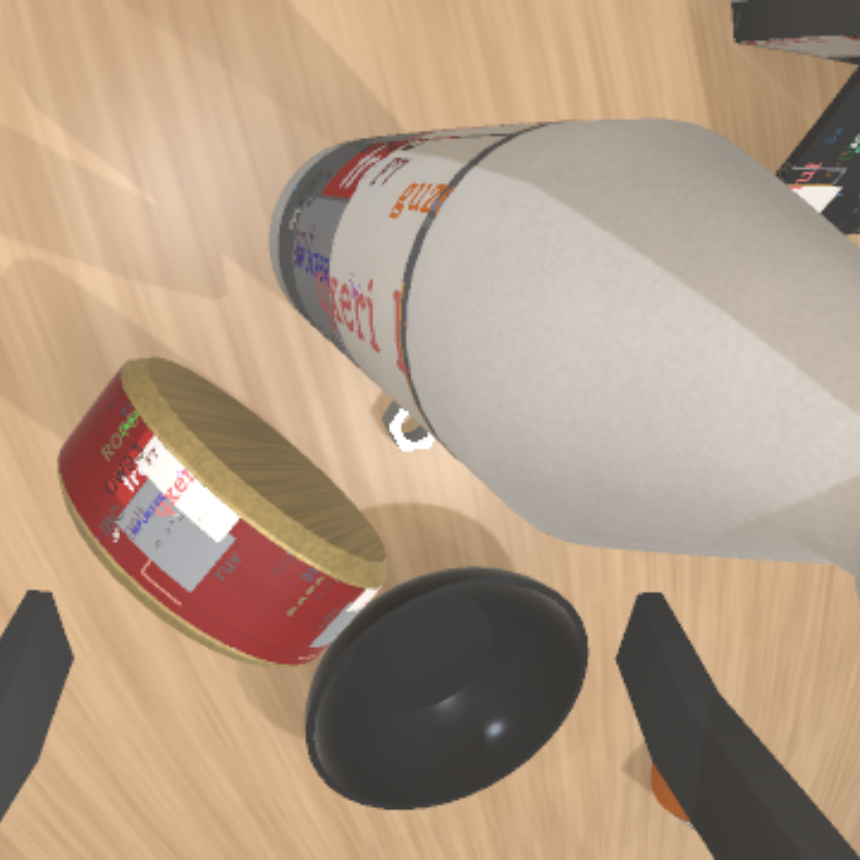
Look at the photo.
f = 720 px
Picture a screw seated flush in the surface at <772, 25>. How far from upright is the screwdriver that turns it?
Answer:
90°.
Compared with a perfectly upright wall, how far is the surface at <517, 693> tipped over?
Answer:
38°.
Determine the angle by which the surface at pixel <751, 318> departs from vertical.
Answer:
24°.
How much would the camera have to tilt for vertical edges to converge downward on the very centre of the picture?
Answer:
30°.
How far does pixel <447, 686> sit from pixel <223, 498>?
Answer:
178 mm.
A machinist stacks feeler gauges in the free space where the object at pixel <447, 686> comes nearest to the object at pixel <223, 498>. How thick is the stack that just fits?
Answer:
21 mm.
